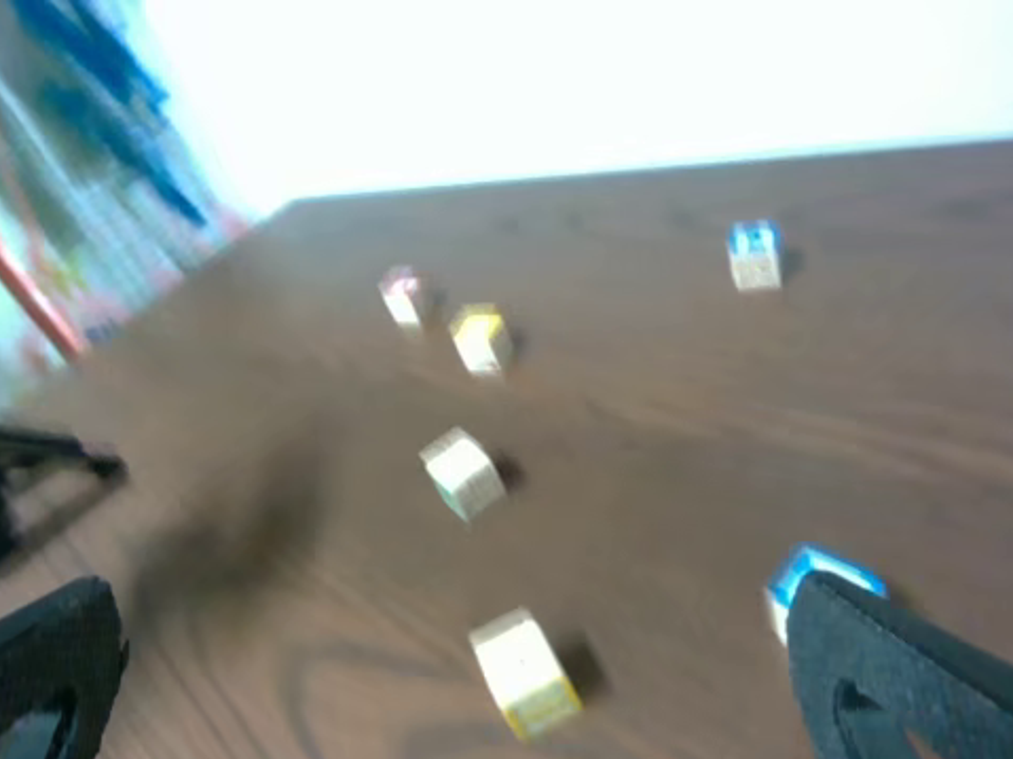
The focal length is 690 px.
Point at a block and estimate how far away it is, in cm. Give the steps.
Pixel: (531, 690)
Endpoints: (491, 691), (554, 656)
Size in pixels = √((554 − 491)² + (691 − 656)²) = 72 px
Real size ≈ 3.0 cm
Depth = focal length × real size ÷ size in pixels = 690 × 3.0 ÷ 72 = 28.8 cm
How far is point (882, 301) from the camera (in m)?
0.414
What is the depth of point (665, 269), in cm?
53.1
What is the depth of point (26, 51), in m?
1.050
